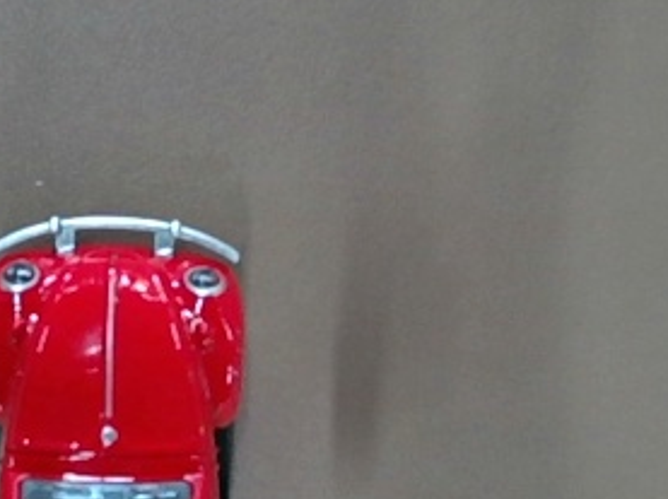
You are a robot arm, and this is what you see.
camera-to-pixel x=148, y=276 distance: 14.9 cm
closer one (pixel x=201, y=206, the toy @ x=109, y=488): the toy @ x=109, y=488
the toy @ x=109, y=488 ↔ pixel x=201, y=206 distance: 5.5 cm
pixel x=435, y=372 range from camera: 18.5 cm
pixel x=285, y=138 range from camera: 17.3 cm
pixel x=244, y=466 z-depth: 17.9 cm
distance from pixel x=437, y=398 to pixel x=145, y=372: 6.4 cm
